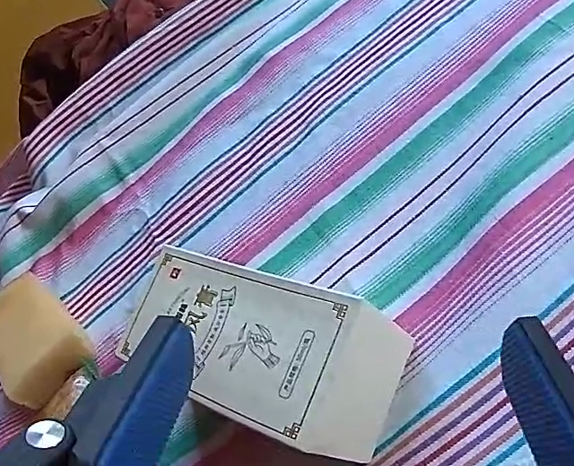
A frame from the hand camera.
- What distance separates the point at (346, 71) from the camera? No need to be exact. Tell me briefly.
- 29cm from the camera.
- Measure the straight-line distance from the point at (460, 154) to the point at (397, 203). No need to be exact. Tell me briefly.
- Just about 3cm.
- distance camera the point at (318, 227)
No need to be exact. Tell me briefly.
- 25cm or so.
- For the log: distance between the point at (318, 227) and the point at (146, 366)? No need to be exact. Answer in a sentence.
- The distance is about 16cm.
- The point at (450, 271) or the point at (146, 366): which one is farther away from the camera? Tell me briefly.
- Farther: the point at (450, 271)
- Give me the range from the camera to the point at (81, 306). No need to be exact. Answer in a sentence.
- The depth is 32cm.
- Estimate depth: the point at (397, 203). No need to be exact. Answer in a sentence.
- That's 24cm.
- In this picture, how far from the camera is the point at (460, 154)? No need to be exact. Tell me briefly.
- Somewhere near 23cm.
